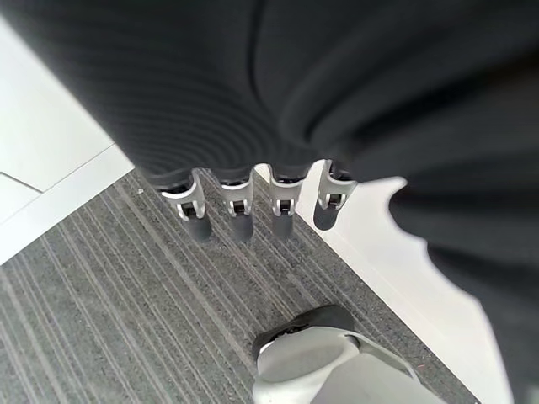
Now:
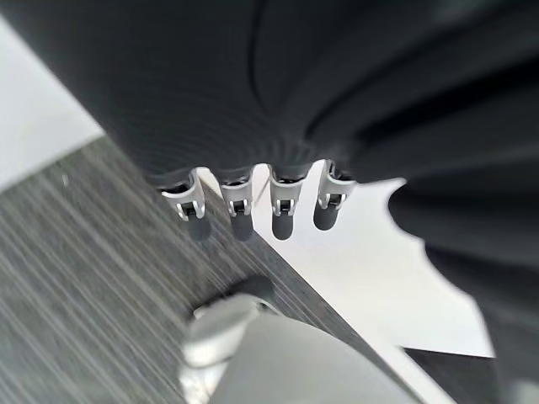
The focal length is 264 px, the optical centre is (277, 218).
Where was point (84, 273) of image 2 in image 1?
[154, 289]
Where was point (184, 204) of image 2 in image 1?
moved
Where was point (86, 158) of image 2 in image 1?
hidden
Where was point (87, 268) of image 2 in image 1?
[156, 284]
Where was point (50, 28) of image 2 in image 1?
on the gripper
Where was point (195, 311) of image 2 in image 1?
[260, 343]
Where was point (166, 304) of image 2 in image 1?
[229, 330]
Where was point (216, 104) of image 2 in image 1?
on the gripper
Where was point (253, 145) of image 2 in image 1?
on the gripper
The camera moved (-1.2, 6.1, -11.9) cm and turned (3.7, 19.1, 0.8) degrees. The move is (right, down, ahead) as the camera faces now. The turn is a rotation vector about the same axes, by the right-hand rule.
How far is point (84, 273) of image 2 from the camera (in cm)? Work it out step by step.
Same point in image 1: (154, 289)
Lens distortion: small
Without the rotation = (154, 289) rotated by (-3.7, -19.1, -0.8) degrees = (18, 332)
Parallax in x = 18 - 84 = -66 px
Pixels from centre = 18 - 277 = -259 px
Depth = (focal length * move right - pixels from centre * move ahead) / parallax = (264 * (-1.2) - (-259) * (-11.9)) / (-66) = (-316.8 - 3082.1) / (-66) = -3398.9 / (-66) = 51.5 cm
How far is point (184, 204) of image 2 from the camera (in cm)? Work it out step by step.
Same point in image 1: it moved, so can't triangulate
Depth ~ 13.4 cm
